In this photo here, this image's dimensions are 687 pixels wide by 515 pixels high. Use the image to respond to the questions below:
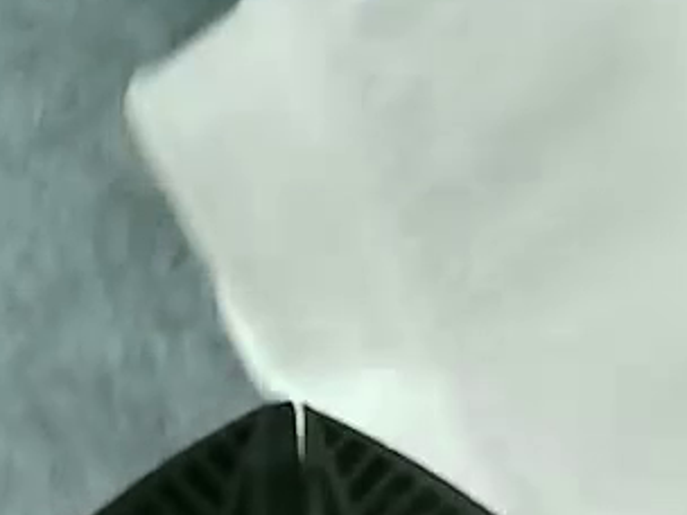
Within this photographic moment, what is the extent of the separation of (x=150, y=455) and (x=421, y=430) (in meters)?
0.043

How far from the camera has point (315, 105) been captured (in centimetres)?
14.5

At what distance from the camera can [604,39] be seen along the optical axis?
0.140 meters

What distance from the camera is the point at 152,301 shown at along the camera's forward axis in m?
0.154

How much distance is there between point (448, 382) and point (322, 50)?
53 mm

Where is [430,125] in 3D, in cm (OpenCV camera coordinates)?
(1.2, -1.9, 14.5)

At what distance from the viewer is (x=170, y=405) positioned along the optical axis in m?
0.158

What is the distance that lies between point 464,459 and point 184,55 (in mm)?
74

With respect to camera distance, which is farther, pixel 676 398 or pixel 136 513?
pixel 676 398

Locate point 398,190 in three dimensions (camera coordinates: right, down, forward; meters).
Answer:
(0.008, -0.010, 0.147)

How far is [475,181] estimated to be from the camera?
14.6cm

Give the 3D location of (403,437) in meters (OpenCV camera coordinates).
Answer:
(0.009, 0.028, 0.157)

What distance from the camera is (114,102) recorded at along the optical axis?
148 millimetres

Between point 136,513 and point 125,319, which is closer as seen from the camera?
point 136,513

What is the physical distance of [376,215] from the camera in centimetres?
14.8

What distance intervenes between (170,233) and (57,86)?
0.086 feet

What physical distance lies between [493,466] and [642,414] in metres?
0.024

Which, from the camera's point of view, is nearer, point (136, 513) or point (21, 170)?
point (136, 513)

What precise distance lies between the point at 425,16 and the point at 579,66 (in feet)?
0.074

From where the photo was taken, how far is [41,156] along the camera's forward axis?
0.492ft

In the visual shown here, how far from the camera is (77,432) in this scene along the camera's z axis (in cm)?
16.0
